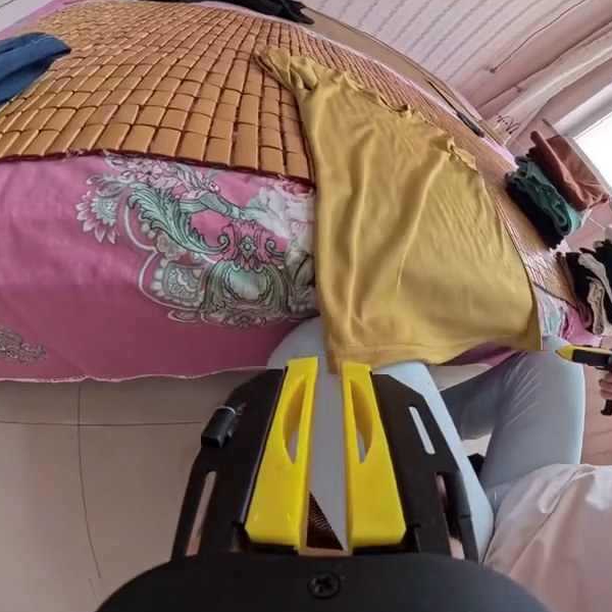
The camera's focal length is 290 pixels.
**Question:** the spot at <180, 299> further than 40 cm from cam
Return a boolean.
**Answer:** False

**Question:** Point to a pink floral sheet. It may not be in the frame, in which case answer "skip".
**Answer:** <96, 268>

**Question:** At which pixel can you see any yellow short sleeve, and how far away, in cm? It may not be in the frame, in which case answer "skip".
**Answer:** <398, 238>, 33.0 cm

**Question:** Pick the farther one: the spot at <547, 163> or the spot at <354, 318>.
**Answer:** spot at <547, 163>

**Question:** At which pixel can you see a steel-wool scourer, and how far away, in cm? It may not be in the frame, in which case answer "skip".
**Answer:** skip

